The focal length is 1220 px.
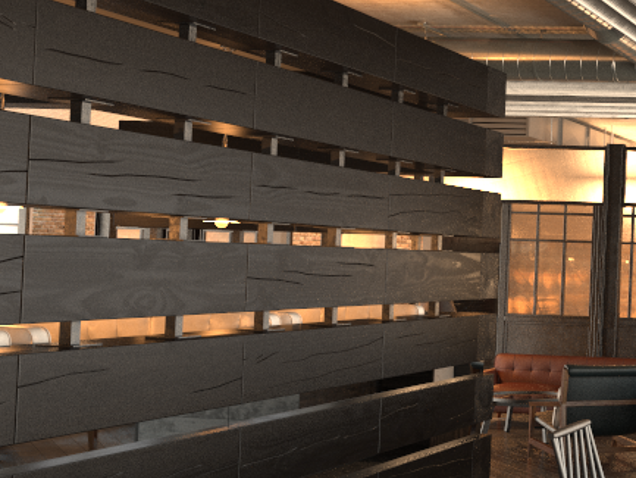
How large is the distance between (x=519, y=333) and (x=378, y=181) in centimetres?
761

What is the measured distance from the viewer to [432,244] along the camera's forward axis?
767 cm

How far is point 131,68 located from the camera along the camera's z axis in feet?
16.8

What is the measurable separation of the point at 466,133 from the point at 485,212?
1.87ft

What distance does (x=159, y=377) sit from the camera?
17.4 feet

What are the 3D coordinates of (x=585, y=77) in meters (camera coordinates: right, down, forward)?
(1.62, -1.07, 8.15)

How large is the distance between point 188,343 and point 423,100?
2.62m

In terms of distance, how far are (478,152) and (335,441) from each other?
2.19 m

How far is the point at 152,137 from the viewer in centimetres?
522

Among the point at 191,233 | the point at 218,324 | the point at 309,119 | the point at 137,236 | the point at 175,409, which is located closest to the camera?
the point at 175,409

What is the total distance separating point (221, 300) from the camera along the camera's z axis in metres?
5.62

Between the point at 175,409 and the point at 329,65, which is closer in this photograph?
the point at 175,409

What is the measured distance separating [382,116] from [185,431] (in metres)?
1.99

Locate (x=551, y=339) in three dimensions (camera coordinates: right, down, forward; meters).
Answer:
(2.38, 1.11, 13.82)

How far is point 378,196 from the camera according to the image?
673 cm

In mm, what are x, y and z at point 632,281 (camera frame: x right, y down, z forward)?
(3180, 469, 13401)

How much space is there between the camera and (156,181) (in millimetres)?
5252

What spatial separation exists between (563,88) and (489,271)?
148cm

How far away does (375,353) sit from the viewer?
676 cm

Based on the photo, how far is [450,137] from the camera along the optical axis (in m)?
7.45

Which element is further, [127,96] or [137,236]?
[137,236]

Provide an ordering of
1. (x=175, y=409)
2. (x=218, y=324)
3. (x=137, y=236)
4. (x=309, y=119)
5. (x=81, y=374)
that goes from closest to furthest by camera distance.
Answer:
(x=81, y=374) → (x=175, y=409) → (x=309, y=119) → (x=218, y=324) → (x=137, y=236)

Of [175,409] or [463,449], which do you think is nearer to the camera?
[175,409]
